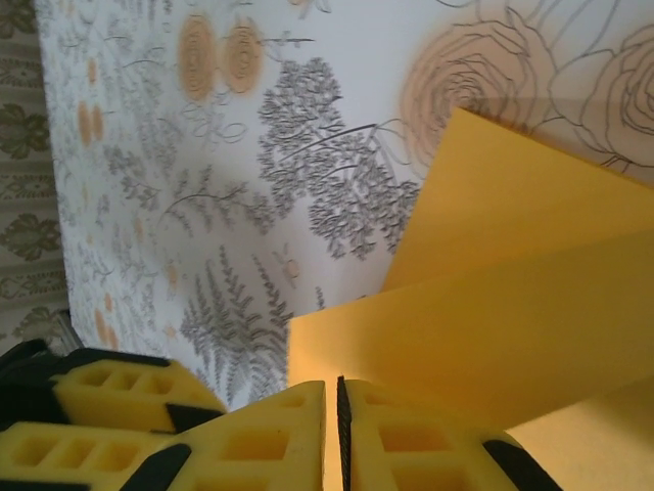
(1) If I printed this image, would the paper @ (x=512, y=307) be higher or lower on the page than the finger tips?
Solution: higher
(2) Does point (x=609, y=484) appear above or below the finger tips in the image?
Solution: below
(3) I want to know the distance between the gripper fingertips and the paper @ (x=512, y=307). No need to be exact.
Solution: 2 inches
